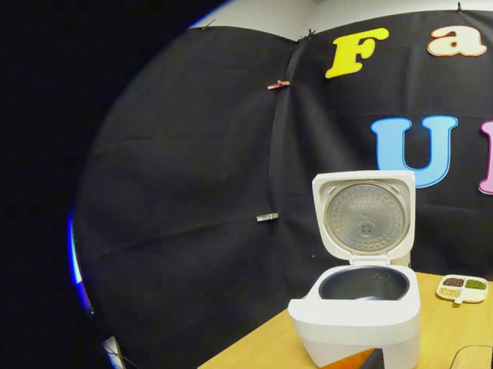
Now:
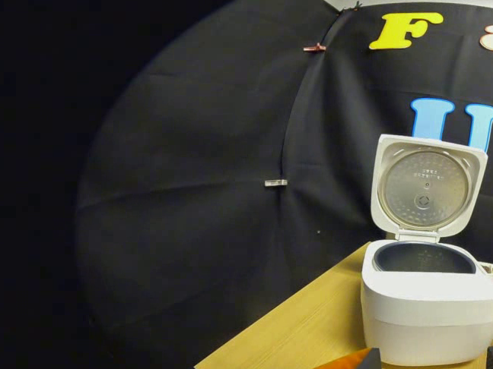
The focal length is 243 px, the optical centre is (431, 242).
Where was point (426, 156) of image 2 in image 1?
[357, 188]
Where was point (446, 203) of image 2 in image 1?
[387, 228]
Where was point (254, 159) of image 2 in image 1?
[244, 198]
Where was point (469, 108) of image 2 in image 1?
[426, 122]
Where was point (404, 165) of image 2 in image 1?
[340, 199]
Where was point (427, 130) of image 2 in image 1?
[390, 150]
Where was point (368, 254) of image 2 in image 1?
[317, 283]
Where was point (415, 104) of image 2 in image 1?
[374, 126]
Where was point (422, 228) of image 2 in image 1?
[372, 253]
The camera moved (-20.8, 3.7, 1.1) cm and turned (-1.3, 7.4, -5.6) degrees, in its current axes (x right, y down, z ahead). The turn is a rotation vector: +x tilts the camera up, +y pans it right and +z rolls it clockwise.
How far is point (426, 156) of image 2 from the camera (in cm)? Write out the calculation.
Same point in image 1: (357, 188)
Lens distortion: too large to triangulate
Estimated depth: about 47.5 cm
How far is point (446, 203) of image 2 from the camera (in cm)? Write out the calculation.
Same point in image 1: (387, 228)
Lens distortion: too large to triangulate
Estimated depth: about 55.6 cm
